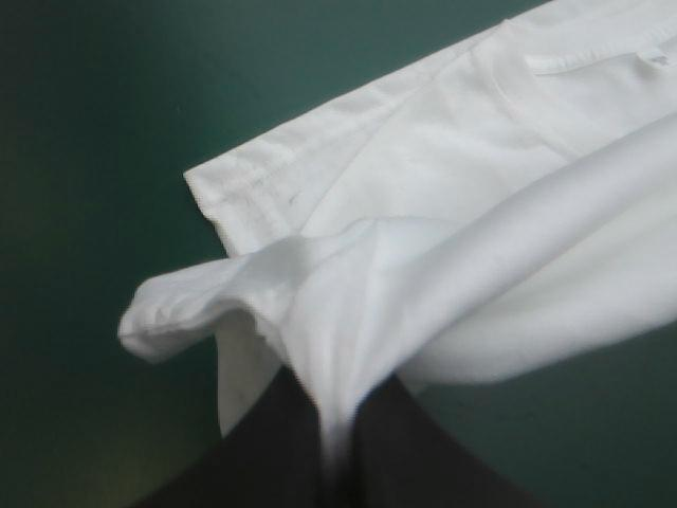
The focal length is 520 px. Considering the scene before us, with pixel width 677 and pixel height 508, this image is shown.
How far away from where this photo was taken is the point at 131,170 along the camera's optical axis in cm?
28.0

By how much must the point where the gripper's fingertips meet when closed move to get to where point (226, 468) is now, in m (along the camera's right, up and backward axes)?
(-0.015, 0.001, 0.054)

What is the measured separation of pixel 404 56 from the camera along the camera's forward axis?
0.972ft

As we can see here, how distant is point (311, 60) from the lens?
0.298m

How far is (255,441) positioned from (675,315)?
0.251m

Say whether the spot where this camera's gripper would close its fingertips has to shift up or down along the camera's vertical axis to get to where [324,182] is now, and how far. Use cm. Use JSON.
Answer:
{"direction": "up", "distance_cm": 5.5}

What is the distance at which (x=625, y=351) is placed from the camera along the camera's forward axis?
0.254 meters

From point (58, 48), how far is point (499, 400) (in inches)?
11.87

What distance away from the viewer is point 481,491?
61 mm

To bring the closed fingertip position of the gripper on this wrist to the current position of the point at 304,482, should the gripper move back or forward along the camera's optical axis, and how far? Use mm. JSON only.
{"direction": "back", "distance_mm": 56}

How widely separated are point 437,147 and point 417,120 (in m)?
0.019

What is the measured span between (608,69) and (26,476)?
0.360m

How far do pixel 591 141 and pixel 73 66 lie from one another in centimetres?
28.7

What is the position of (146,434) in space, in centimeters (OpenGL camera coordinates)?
(-8.8, -9.7, -24.8)

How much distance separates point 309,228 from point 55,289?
0.131m

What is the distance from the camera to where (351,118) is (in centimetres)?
28.2

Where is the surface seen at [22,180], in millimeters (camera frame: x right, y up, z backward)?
(-164, 25, -279)

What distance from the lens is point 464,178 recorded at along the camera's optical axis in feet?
0.899

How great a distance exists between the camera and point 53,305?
0.263 metres

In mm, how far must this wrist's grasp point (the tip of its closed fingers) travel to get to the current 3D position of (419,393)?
143

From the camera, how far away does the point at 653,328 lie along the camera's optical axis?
255mm

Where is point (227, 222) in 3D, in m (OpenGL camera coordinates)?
(-0.053, 0.003, -0.263)
